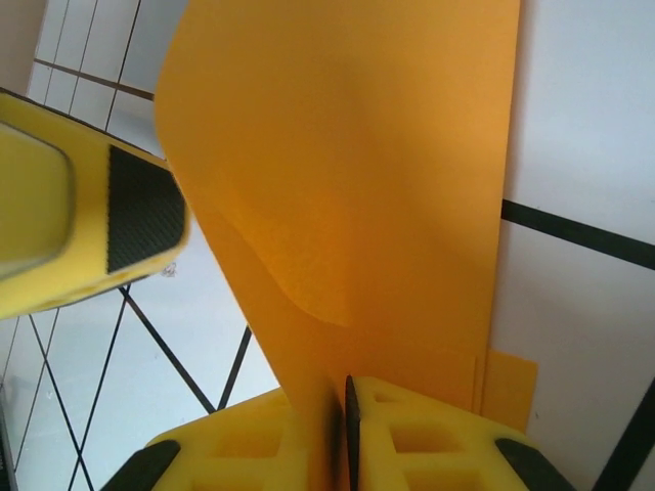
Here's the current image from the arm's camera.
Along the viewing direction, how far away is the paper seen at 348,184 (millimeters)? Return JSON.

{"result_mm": 107}

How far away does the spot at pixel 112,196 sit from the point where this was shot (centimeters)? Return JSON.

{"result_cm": 9.1}

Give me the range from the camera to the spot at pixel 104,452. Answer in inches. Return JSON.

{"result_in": 8.1}

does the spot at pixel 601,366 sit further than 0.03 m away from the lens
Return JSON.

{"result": true}

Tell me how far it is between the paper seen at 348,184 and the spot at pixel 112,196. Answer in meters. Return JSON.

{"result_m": 0.057}

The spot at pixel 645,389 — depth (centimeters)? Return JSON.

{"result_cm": 6.7}

